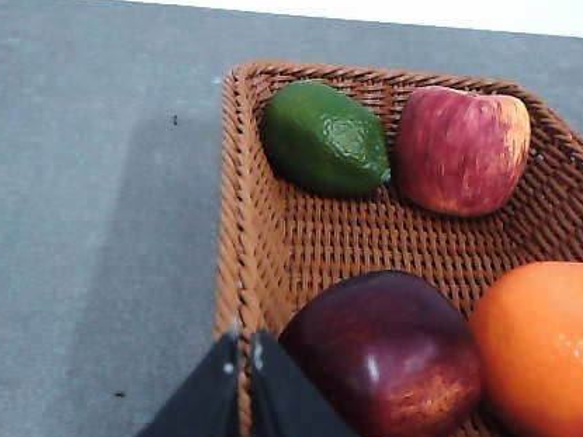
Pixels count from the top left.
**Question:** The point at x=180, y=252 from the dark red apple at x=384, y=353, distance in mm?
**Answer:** 161 mm

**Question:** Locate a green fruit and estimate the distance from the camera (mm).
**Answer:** x=325, y=139, 347 mm

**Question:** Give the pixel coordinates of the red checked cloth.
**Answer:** red checked cloth not visible

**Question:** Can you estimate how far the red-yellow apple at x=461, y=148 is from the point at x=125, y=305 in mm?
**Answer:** 186 mm

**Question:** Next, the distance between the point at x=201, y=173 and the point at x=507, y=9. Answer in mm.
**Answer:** 494 mm

